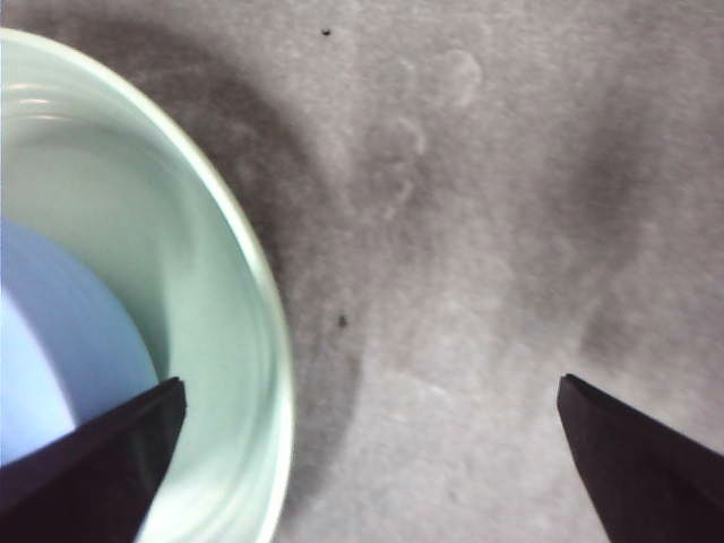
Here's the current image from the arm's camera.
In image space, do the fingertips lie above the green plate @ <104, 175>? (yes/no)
no
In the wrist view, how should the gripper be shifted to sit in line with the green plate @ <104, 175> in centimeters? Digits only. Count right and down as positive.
[-9.0, -4.0]
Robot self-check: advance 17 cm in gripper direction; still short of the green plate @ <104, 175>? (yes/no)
no
